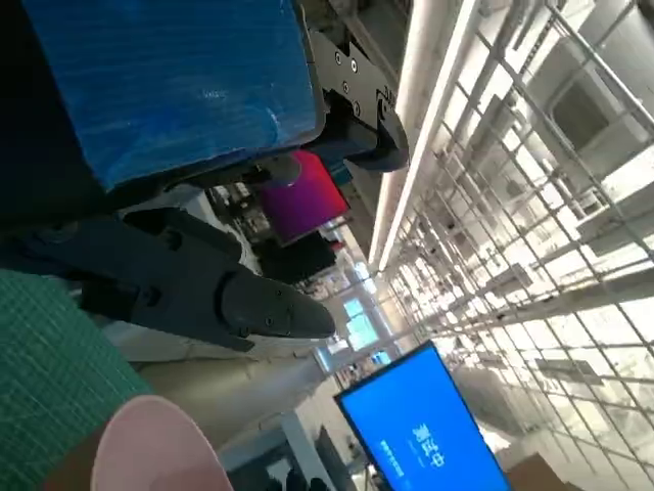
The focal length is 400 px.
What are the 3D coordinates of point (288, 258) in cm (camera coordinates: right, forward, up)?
(-17.0, 185.1, -4.7)

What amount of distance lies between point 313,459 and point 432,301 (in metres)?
5.261

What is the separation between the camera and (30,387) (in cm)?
32.2

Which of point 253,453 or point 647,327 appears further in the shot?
point 647,327

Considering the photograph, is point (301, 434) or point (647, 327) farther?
point (647, 327)

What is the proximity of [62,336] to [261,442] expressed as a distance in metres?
0.935

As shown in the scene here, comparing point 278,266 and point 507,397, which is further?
point 507,397

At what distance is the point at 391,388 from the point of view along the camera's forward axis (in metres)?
1.181

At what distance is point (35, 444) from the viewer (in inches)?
11.87

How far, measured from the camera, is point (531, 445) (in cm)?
495.4

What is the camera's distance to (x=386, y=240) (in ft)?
19.516

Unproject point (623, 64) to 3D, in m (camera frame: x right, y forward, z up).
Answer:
(1.819, 2.421, 1.116)

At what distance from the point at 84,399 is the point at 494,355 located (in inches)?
245.85

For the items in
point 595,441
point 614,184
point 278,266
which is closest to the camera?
point 278,266

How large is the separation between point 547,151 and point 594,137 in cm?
56.6

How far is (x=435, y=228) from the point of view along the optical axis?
5967mm

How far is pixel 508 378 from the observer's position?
5709mm

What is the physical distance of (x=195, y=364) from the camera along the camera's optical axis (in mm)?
2215

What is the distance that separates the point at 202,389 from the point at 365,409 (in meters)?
1.264

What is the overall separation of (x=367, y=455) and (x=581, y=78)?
9.480 ft

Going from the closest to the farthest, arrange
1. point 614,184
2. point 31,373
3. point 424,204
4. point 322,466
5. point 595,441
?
point 31,373
point 322,466
point 614,184
point 595,441
point 424,204

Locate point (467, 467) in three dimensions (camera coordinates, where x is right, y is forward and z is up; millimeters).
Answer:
(426, 1194, -660)

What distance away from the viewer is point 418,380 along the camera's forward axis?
3.896 ft
